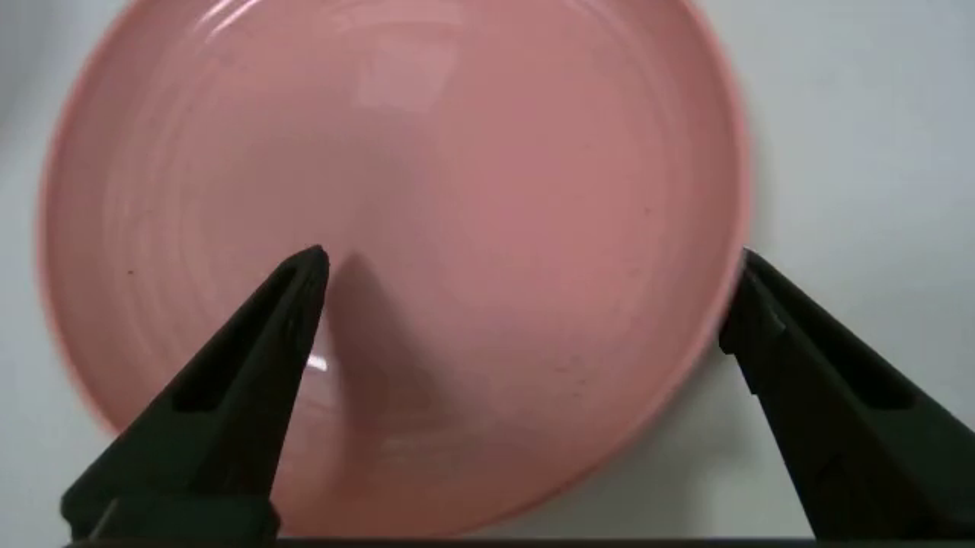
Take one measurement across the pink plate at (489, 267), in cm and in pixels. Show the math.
Real size ≈ 16.9 cm
Edge pixels: (41, 267), (736, 267)
Apparent size = 736 - 41 = 695 px
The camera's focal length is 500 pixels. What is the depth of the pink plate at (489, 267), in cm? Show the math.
Distance from the camera = focal length * real size / apparent size = 500 * 16.9 / 695 = 12.2 cm
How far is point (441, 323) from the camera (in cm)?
12.7
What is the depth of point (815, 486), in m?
0.082
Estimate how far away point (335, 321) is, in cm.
13.1
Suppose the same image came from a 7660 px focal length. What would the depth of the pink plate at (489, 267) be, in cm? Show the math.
Distance from the camera = focal length * real size / apparent size = 7660 * 16.9 / 695 = 186.3 cm
